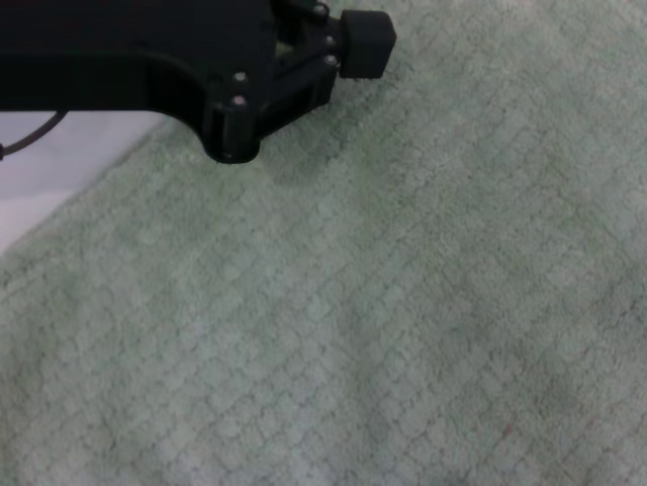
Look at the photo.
| farther target (the spot at pixel 452,312, the spot at pixel 40,183) | The spot at pixel 40,183 |
| the spot at pixel 466,223 camera distance | 23 cm |
| point-to-point distance the spot at pixel 452,312–the spot at pixel 348,286 | 4 cm |
| estimated depth of the spot at pixel 561,260 | 22 cm |
